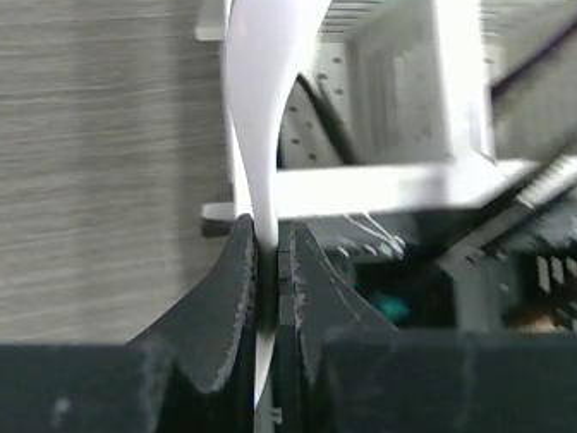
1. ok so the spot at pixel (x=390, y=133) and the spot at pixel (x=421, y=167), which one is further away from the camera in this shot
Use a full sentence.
In this photo, of the spot at pixel (x=390, y=133) and the spot at pixel (x=421, y=167), the more distant one is the spot at pixel (x=390, y=133).
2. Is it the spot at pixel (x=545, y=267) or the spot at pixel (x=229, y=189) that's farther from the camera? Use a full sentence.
From the camera's viewpoint, the farther of the spot at pixel (x=545, y=267) and the spot at pixel (x=229, y=189) is the spot at pixel (x=229, y=189).
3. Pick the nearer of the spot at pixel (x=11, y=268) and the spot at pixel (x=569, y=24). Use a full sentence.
Between the spot at pixel (x=11, y=268) and the spot at pixel (x=569, y=24), the lens is nearest to the spot at pixel (x=569, y=24).
